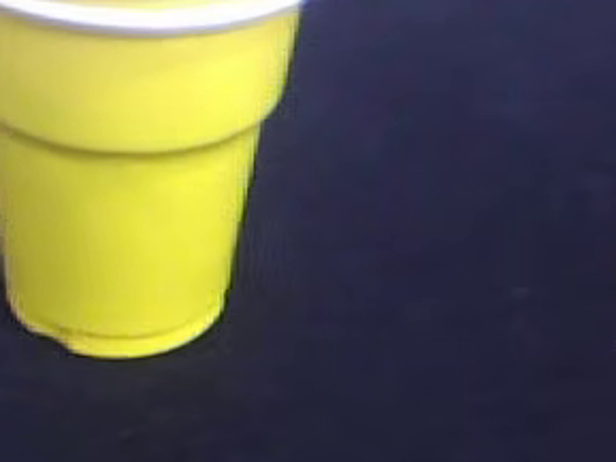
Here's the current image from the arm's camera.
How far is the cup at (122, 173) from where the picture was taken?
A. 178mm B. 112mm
A. 178mm

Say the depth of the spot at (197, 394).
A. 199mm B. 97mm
A. 199mm

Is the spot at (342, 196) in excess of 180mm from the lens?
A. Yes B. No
A. Yes

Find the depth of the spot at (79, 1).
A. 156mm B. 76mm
A. 156mm

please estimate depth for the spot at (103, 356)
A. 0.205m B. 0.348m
A. 0.205m

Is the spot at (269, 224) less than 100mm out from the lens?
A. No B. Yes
A. No

